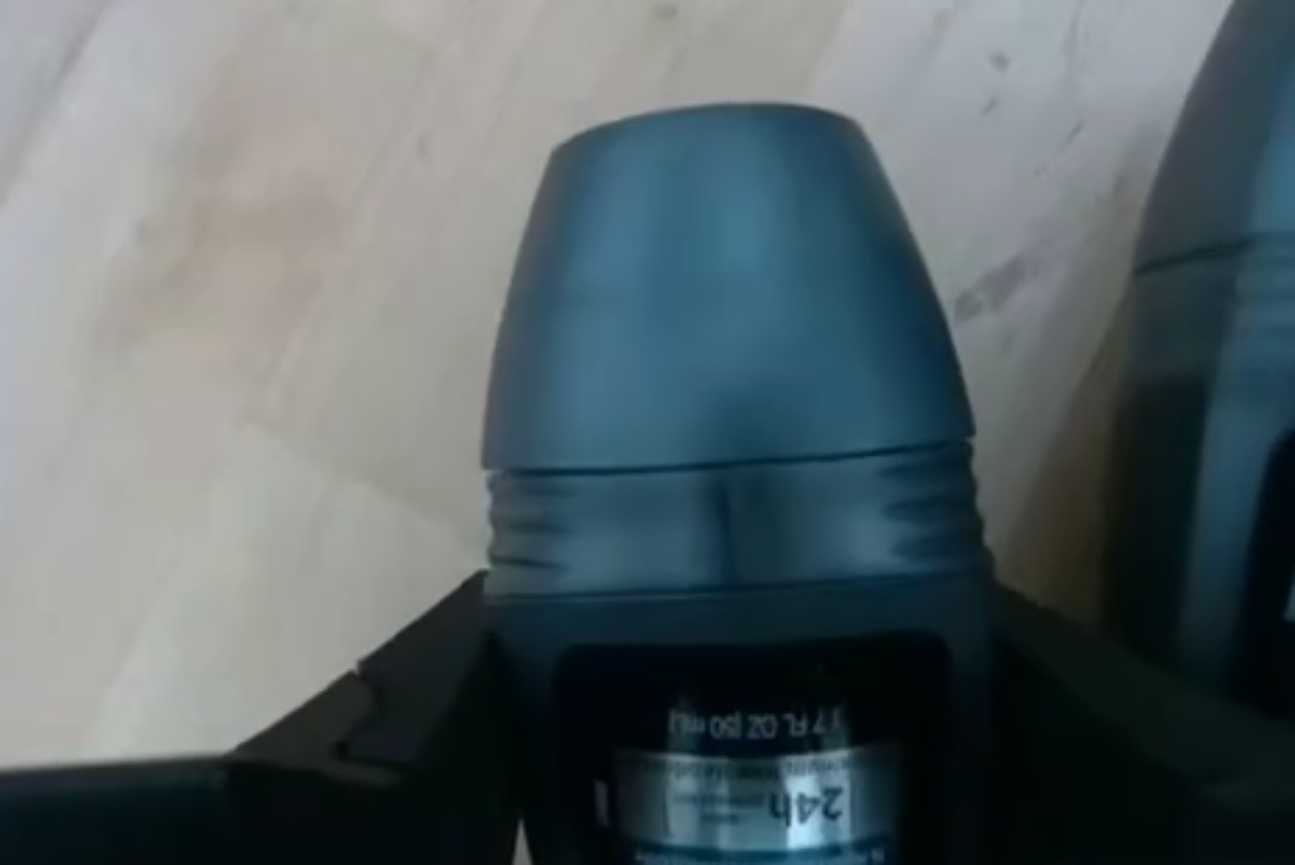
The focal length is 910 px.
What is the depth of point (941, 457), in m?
0.079
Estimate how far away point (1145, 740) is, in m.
0.064
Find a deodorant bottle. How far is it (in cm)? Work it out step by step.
Location: (737, 586)
Edge pixels: (494, 521), (975, 511)
Apparent size = sqrt((975 - 494)**2 + (521 - 511)**2) = 481 px
Actual size ~ 4.3 cm
Depth = focal length * actual size / apparent size = 910 * 4.3 / 481 = 8.1 cm
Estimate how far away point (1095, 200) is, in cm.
10.2
